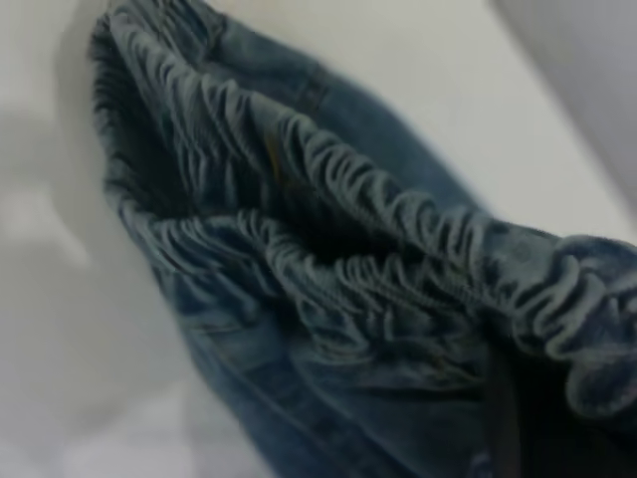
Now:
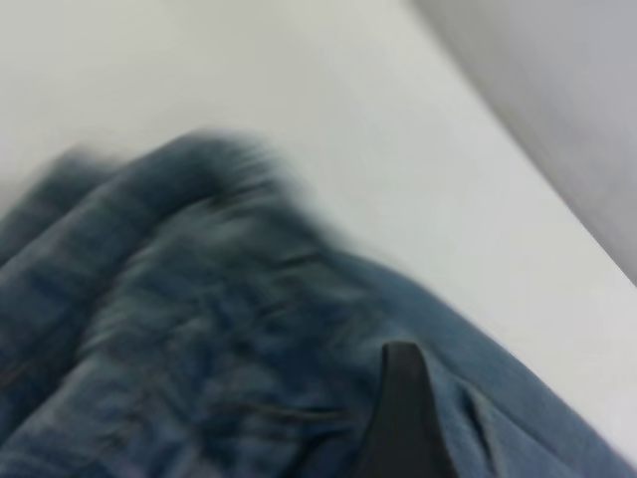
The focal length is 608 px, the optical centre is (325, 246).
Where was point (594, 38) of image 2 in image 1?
out of view
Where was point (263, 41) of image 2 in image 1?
out of view
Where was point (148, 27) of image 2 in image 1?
out of view
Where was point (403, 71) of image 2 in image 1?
out of view
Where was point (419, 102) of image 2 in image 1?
out of view
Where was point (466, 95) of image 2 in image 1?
out of view
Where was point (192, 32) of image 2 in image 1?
out of view
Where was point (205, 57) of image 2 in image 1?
out of view
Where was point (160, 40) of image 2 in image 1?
out of view
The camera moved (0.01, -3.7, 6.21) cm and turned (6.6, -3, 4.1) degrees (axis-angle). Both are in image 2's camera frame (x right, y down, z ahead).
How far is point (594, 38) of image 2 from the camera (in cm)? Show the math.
In image 1: out of view, so can't triangulate
Estimated depth: about 28.9 cm
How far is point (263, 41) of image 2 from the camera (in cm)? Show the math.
In image 1: out of view, so can't triangulate
Estimated depth: about 25.3 cm
